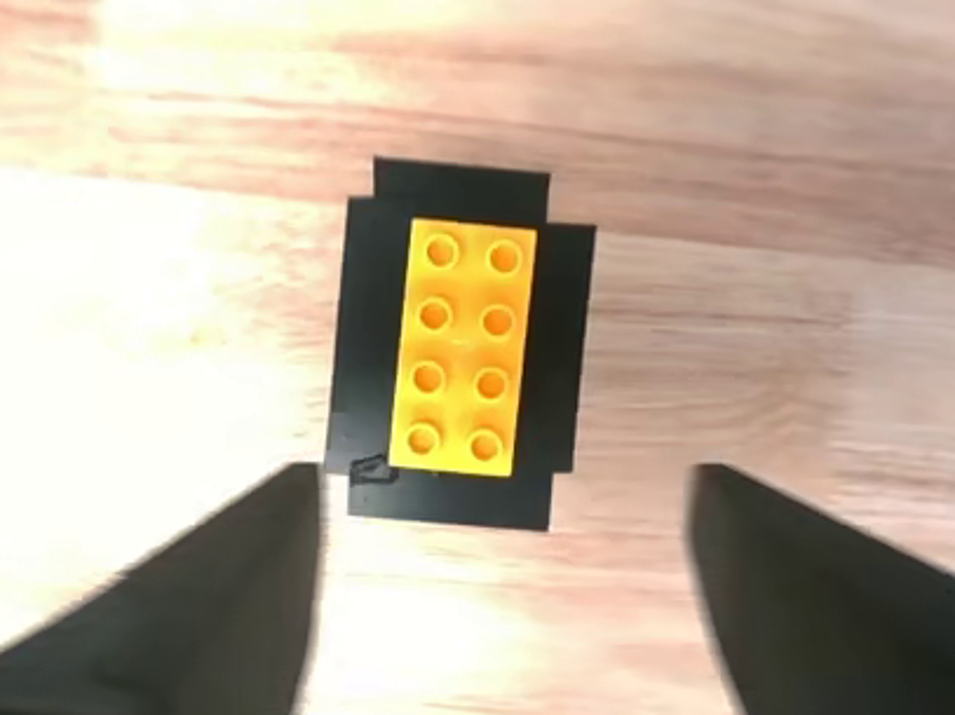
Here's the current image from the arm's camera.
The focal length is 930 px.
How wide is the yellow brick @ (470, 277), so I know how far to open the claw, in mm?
roughly 32 millimetres
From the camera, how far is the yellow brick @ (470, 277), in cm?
24.1 centimetres from the camera.
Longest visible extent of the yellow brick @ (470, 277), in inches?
It's 2.5 inches long.
